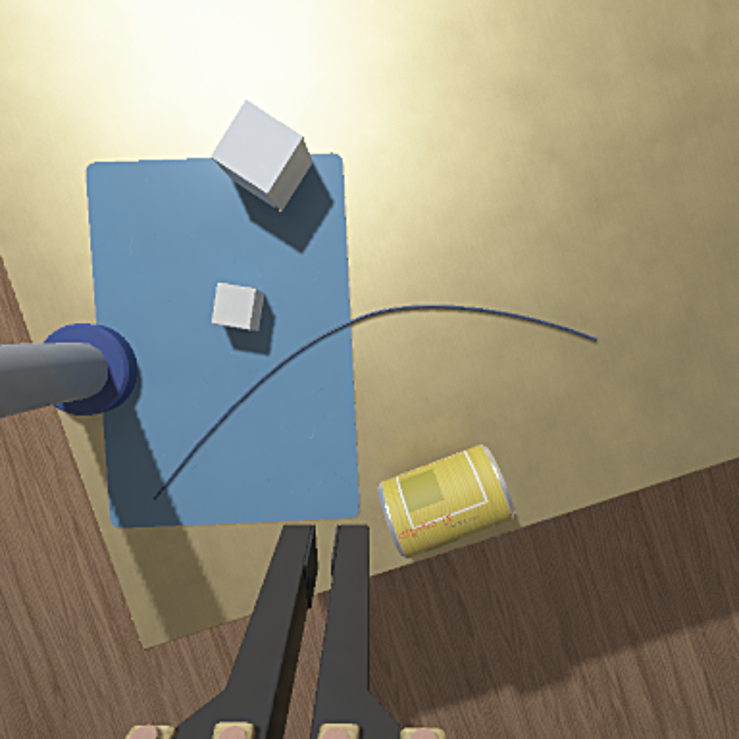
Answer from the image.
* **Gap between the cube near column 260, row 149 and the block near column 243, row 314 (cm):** 8.1
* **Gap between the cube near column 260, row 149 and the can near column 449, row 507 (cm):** 28.0
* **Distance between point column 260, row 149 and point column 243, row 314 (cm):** 14.5
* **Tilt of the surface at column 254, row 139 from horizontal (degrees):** 0
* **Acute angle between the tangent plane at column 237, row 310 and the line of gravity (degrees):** 90
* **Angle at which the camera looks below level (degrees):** 87
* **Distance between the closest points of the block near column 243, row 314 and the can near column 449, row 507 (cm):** 18.9
